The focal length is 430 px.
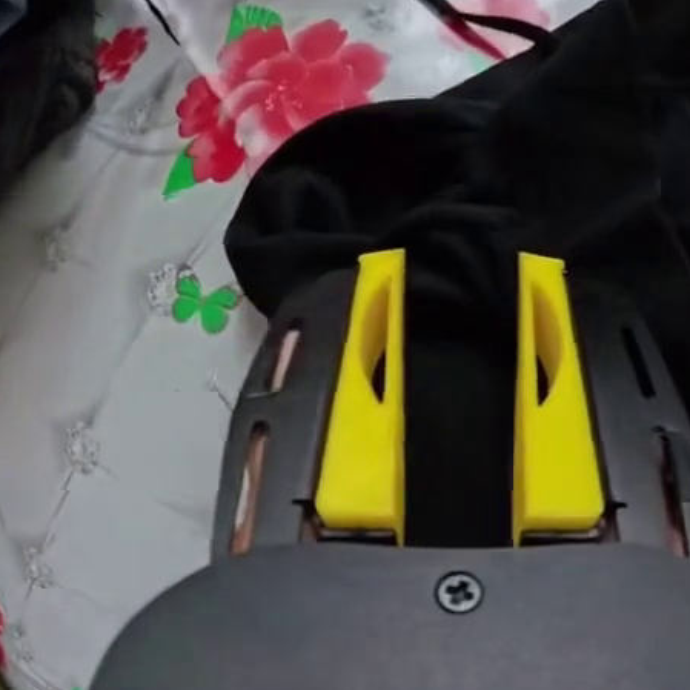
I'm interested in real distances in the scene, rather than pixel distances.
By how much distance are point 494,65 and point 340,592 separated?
26.8 centimetres

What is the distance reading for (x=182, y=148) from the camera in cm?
26.3

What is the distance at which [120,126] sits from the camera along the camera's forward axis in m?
0.279

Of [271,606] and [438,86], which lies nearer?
[271,606]

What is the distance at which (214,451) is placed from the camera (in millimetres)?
236

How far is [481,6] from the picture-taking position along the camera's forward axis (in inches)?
8.92

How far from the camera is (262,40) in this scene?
0.260 m

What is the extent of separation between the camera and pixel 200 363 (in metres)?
0.242

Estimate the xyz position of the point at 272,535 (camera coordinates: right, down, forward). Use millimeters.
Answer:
(-13, 31, 69)

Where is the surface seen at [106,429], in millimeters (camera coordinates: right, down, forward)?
(-148, 56, 254)

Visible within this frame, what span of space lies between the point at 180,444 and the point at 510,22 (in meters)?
0.332

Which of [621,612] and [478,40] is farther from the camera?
[478,40]

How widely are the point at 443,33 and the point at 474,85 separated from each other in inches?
2.33

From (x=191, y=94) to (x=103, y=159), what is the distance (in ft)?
0.262

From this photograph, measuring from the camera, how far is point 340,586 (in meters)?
0.055

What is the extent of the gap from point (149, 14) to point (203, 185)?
8.06 inches

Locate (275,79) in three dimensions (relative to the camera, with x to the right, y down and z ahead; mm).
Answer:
(-55, -170, 253)

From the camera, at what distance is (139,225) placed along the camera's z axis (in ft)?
0.863

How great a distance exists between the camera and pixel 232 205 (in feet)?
0.815

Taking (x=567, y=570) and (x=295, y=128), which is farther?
(x=295, y=128)

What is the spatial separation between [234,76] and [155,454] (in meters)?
0.243
